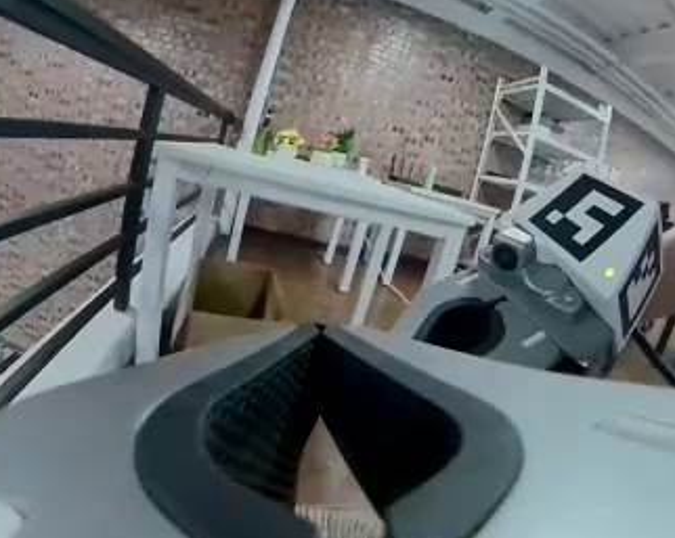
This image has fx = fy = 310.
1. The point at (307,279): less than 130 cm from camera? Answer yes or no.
No.
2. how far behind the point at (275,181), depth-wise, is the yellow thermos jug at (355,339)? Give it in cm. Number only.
Yellow thermos jug not found.
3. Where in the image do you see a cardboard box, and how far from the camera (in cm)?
(235,289), 120 cm
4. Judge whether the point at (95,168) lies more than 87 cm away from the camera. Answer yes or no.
Yes.
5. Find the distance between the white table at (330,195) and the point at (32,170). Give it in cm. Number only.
281
